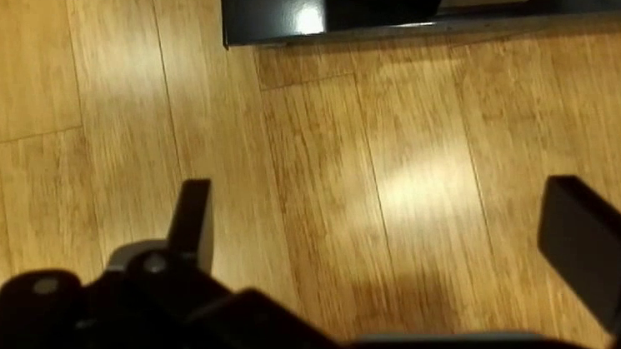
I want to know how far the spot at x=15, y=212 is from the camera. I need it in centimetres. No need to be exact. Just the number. 90
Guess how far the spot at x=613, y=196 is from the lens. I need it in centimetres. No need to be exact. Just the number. 86
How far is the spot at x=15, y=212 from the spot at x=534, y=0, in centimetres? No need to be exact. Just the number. 78
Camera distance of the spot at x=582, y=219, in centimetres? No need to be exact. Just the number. 15
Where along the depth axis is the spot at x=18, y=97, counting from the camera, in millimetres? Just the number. 906
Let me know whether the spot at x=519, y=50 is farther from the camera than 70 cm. Yes
